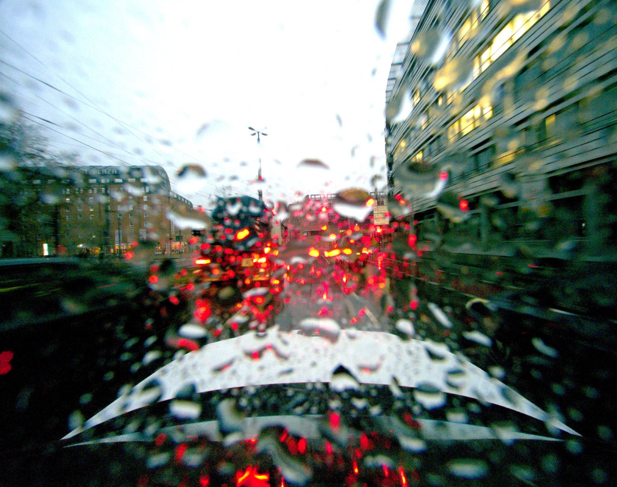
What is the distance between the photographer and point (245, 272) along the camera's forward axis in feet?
27.3

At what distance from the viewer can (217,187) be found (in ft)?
29.4

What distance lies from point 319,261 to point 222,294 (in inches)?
280

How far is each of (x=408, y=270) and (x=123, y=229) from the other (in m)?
83.8

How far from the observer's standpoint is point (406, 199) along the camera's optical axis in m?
34.9

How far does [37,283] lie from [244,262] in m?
6.39

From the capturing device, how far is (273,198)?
9.15 m

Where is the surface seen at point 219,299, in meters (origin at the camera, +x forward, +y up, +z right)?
(8.36, -2.05, -3.38)

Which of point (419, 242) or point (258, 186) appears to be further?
point (419, 242)

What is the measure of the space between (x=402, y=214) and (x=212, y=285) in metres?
31.6

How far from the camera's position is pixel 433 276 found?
9737mm

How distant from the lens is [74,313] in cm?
215

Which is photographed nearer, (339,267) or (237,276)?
(237,276)

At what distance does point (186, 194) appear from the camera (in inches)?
654

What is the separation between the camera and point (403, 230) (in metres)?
34.0

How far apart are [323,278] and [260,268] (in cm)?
701

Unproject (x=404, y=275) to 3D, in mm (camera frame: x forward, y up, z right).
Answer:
(33740, -4733, 13383)

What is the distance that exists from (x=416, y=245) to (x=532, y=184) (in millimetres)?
17277

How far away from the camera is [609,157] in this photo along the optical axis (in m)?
9.27

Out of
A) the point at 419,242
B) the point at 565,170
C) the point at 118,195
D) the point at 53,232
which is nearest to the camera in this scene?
the point at 565,170

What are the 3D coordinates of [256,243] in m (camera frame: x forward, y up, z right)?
(9.27, -0.06, -2.28)

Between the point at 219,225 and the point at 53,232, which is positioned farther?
the point at 53,232

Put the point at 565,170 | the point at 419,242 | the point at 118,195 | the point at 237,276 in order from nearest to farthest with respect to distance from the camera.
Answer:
the point at 237,276 < the point at 565,170 < the point at 419,242 < the point at 118,195
